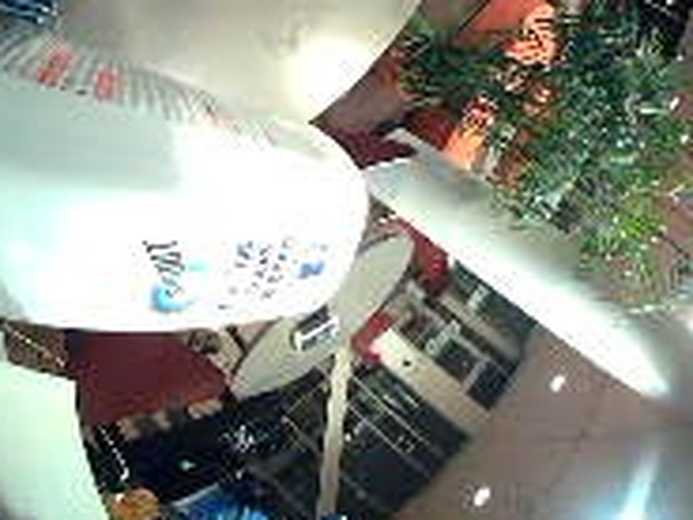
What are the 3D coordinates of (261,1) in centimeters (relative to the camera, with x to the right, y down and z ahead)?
(-9.8, -25.1, 20.3)

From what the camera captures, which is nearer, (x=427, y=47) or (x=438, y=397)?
(x=427, y=47)

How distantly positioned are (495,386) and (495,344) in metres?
0.743

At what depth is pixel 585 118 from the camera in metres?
0.569

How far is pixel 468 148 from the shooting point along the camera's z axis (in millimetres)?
2485

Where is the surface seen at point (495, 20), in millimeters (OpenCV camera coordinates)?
(1232, -1879, 1546)

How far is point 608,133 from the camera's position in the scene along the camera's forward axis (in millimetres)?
529

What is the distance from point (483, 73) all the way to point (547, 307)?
125.3 centimetres

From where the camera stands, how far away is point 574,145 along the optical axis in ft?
2.058

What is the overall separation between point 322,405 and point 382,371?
1164 millimetres

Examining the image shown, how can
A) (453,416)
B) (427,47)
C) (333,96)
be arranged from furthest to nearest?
1. (453,416)
2. (427,47)
3. (333,96)

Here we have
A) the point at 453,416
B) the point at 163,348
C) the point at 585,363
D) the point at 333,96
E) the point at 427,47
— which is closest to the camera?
the point at 333,96

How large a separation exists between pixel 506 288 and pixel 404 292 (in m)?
3.819

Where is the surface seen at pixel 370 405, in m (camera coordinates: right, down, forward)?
(0.368, 2.562, 4.924)

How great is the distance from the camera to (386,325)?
2909 mm

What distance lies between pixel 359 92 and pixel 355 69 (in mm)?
1402

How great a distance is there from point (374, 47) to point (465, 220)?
54.65 inches

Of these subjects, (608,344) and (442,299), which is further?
(442,299)

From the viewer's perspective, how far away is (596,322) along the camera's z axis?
1179mm

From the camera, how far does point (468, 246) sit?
1.575m

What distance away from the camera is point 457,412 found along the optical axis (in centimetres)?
437.9

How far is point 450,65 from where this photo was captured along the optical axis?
2.841ft

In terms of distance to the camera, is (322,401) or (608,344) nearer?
(608,344)
